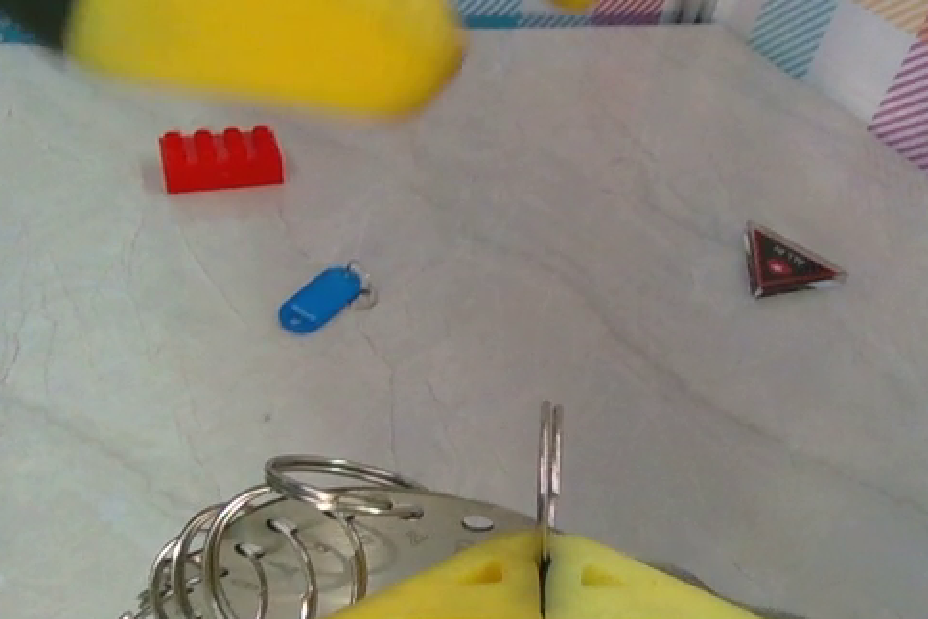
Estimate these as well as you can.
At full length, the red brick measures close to 63 mm.
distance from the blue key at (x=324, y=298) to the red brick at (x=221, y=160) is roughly 120 mm
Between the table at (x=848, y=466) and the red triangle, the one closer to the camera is the table.
